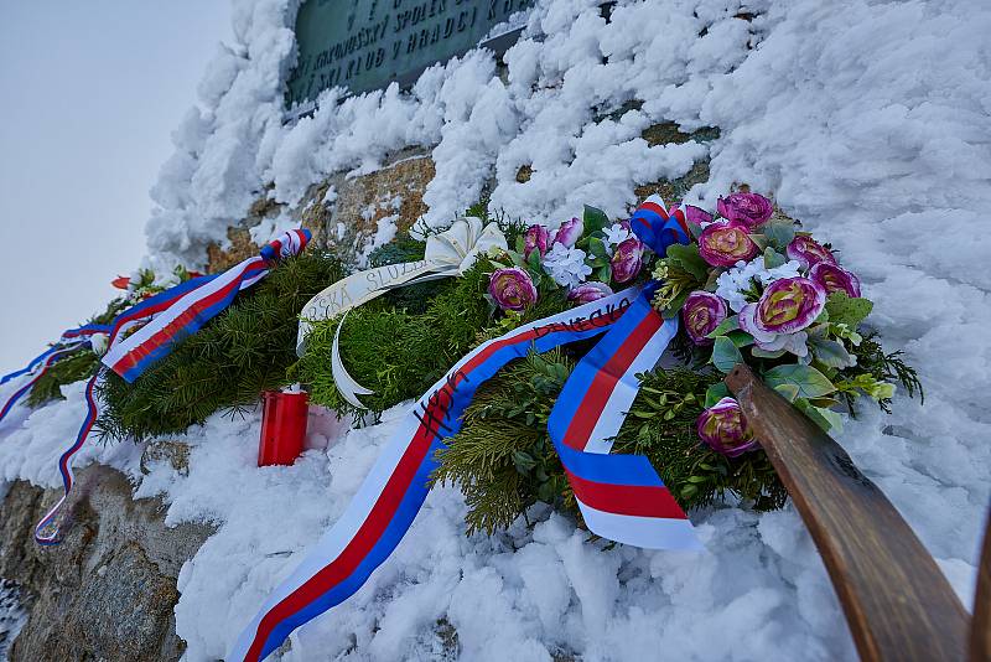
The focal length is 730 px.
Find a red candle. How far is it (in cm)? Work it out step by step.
Pixel: (283, 427)
Edges: (275, 464), (289, 392)
Apparent size = sqrt((289 - 275)^2 + (464 - 392)^2) = 73 px
Physical size ≈ 11.5 cm
Distance from the camera = focal length * physical size / apparent size = 730 * 11.5 / 73 = 115.0 cm
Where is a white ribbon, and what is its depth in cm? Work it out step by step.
Pixel: (393, 277)
Edges: (299, 353), (497, 225)
Apparent size = sqrt((497 - 299)^2 + (353 - 225)^2) = 236 px
Physical size ≈ 37.1 cm
Distance from the camera = focal length * physical size / apparent size = 730 * 37.1 / 236 = 114.8 cm
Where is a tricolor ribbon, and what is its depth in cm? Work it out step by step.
Pixel: (164, 336)
Edges: (35, 539), (295, 229)
Apparent size = sqrt((295 - 35)^2 + (539 - 229)^2) = 405 px
Physical size ≈ 74.0 cm
Distance from the camera = focal length * physical size / apparent size = 730 * 74.0 / 405 = 133.4 cm
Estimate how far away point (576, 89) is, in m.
1.25
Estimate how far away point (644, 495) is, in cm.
71.8
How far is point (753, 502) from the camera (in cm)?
76.1
